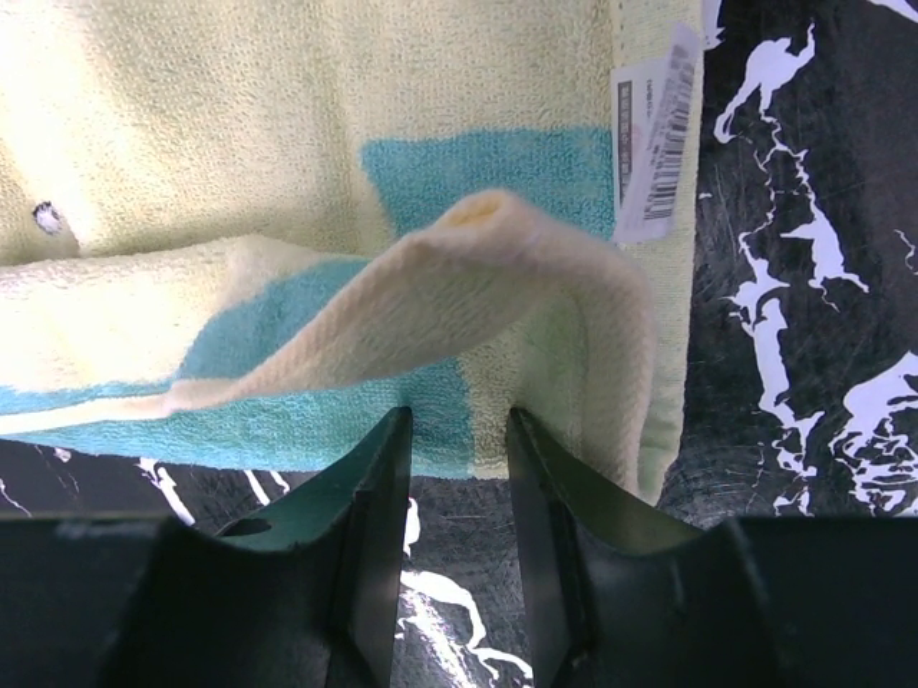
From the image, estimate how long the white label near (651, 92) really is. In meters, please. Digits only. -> 0.038
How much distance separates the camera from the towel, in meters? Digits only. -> 0.144
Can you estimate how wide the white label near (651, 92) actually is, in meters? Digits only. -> 0.015
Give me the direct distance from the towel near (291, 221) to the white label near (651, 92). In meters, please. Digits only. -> 0.090
